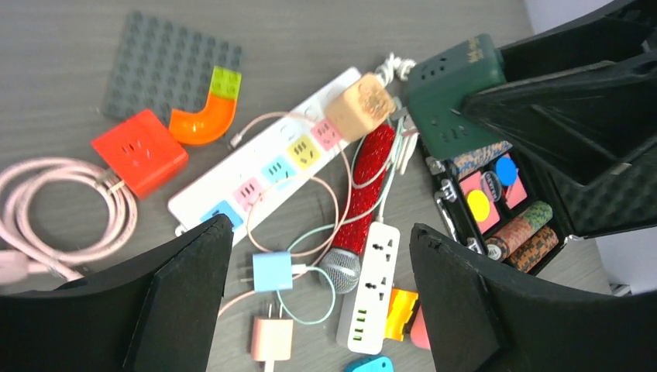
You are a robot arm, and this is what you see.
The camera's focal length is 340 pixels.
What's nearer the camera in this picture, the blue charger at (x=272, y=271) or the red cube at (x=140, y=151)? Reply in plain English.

Checking the blue charger at (x=272, y=271) against the red cube at (x=140, y=151), the one with less depth is the red cube.

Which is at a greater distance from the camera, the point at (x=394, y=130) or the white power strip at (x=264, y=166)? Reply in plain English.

Looking at the point at (x=394, y=130) and the white power strip at (x=264, y=166), the one further back is the point at (x=394, y=130).

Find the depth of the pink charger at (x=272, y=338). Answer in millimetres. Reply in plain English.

The distance between the lens and the pink charger at (x=272, y=338) is 361mm.

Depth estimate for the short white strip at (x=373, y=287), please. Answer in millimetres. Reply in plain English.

The short white strip at (x=373, y=287) has a depth from the camera of 422mm.

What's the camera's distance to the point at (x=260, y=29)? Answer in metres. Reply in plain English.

The range from the camera to the point at (x=260, y=29) is 0.444m.

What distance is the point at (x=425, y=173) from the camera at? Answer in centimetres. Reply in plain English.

The point at (x=425, y=173) has a depth from the camera of 52.7cm.

